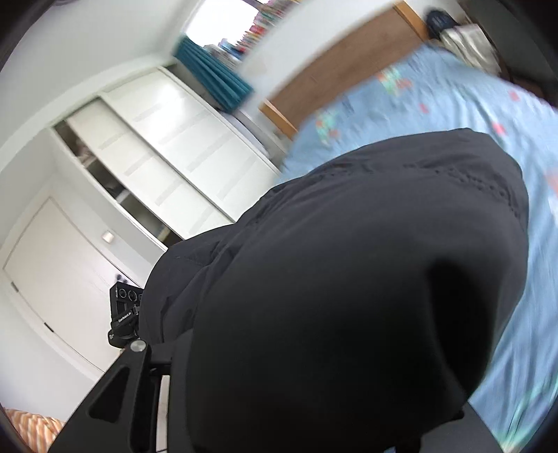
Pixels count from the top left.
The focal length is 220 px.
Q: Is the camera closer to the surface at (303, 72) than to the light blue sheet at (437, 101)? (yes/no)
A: no
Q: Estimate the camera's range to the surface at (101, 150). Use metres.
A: 1.02 m
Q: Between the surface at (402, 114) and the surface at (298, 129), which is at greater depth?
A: the surface at (298, 129)
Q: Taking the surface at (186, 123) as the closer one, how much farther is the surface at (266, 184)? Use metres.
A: 0.38 m
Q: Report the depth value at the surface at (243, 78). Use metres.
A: 1.68 m
